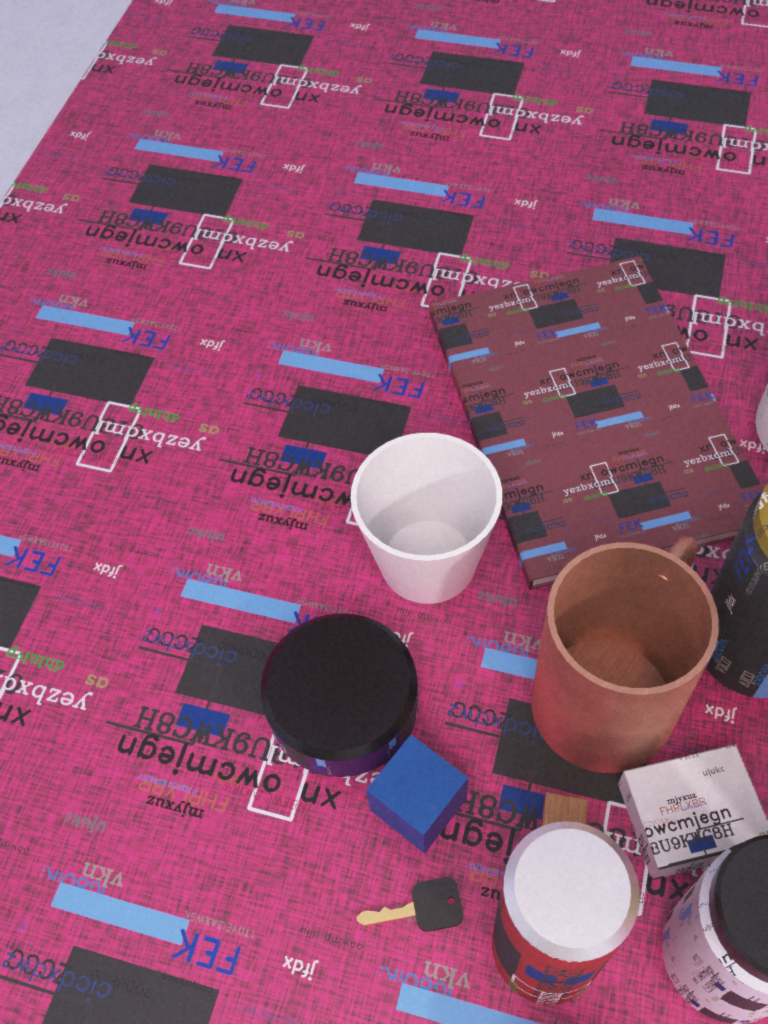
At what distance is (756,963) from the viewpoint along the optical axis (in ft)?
1.360

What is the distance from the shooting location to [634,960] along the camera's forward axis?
0.524 metres

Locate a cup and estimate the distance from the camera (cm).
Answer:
[427,513], 65.3 cm

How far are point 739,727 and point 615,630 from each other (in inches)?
3.31

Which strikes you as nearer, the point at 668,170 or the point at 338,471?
the point at 338,471

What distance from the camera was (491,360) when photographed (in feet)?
2.333

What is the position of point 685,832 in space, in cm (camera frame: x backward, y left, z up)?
(-53.2, -15.1, -16.0)

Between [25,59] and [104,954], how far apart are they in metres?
1.825

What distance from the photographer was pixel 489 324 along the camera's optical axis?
28.66 inches

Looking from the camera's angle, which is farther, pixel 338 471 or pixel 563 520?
pixel 338 471

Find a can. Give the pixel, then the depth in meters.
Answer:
(562, 911), 0.411 meters

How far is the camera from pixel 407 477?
0.626 meters

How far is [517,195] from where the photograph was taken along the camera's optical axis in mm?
810

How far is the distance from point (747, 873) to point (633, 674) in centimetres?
17.5

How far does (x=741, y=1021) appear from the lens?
1.621 ft

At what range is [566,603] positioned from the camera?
1.802 ft

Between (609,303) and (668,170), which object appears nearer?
(609,303)

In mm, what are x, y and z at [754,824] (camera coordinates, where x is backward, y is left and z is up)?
(-533, -185, -156)

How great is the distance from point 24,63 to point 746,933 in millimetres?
1973
